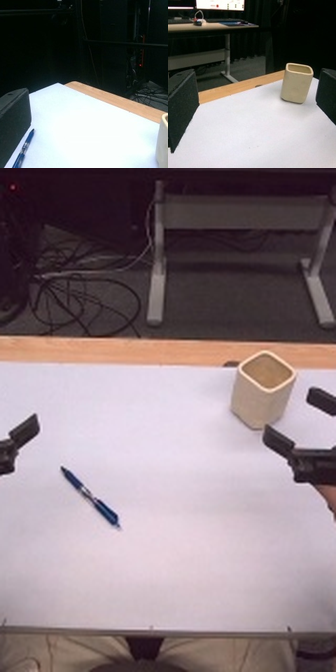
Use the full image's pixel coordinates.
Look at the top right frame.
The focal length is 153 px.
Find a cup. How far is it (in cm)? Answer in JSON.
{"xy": [295, 82], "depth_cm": 45.5}
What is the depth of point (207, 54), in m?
1.82
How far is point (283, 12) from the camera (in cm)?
137.4
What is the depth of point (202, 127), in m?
0.38
